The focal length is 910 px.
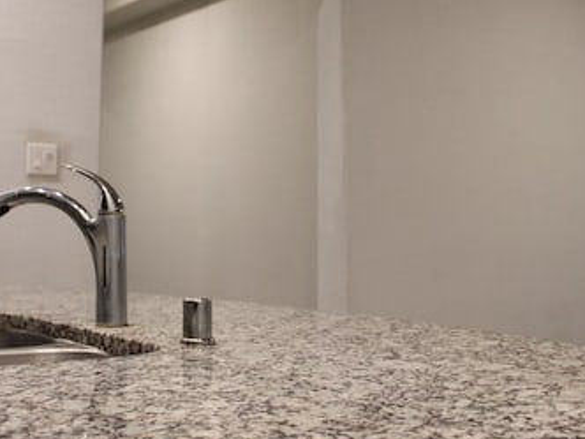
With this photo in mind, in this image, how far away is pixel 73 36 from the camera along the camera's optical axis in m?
3.24

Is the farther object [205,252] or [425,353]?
[205,252]

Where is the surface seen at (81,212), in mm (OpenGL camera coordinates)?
(-298, 10, -1310)

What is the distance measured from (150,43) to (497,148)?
2410 mm

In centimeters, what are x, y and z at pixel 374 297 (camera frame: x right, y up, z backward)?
(37, -35, -404)

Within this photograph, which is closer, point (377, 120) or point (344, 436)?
point (344, 436)

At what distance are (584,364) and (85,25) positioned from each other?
8.80 feet

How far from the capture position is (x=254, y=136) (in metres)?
4.77

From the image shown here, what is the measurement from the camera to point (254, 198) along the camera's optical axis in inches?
188

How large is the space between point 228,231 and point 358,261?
3.86ft

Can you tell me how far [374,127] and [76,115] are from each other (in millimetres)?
1385

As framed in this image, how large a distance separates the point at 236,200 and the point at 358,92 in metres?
1.18

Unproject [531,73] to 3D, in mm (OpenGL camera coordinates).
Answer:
(1256, 769, -4672)

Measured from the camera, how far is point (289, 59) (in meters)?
4.56

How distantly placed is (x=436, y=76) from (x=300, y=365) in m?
3.50

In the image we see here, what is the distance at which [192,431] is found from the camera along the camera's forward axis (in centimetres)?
64

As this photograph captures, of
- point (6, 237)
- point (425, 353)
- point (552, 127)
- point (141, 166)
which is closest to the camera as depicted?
point (425, 353)

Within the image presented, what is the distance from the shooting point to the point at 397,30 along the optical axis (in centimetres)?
414

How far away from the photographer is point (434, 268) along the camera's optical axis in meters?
4.25

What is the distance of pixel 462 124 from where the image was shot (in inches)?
172

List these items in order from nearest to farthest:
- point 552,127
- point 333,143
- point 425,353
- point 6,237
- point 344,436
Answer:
point 344,436 < point 425,353 < point 6,237 < point 333,143 < point 552,127

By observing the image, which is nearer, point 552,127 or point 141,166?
point 552,127

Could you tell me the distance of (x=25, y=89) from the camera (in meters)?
3.14
